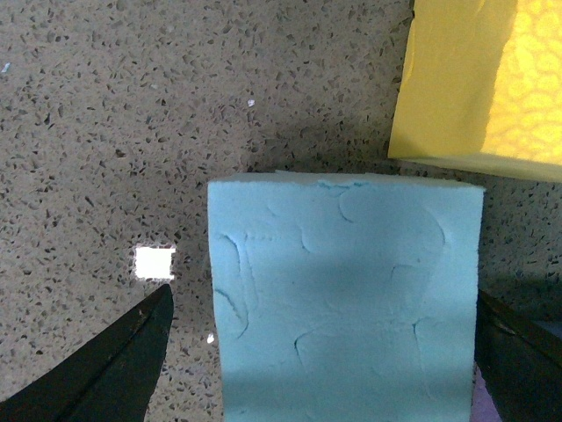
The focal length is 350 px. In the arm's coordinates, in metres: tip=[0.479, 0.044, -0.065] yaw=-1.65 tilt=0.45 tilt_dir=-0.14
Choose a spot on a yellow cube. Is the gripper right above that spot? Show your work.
Yellow cube: pixel (479, 79)
Where the gripper would land: (308, 293)
Gap right in the picture ≈ 0.032 m
Gap up in the picture ≈ 0.054 m
Picture right, in the arm's axes = (cos(yaw), sin(yaw)) = (cos(-1.65), sin(-1.65)) = (-0.079, -0.997)
Picture up, in the arm's axes = (-sin(yaw), cos(yaw)) = (0.997, -0.079)
Move = gap right · picture right + gap up · picture up = 0.032 · (-0.079, -0.997) + 0.054 · (0.997, -0.079) = (0.051, -0.036) m
New position = tip + move = (0.479, 0.044) + (0.051, -0.036) = (0.530, 0.008) m
Length of the move = √(0.051² + (-0.036)²) = 0.062 m
Lined up (within 0.02 m)? 0.062 ≥ 0.02, so no
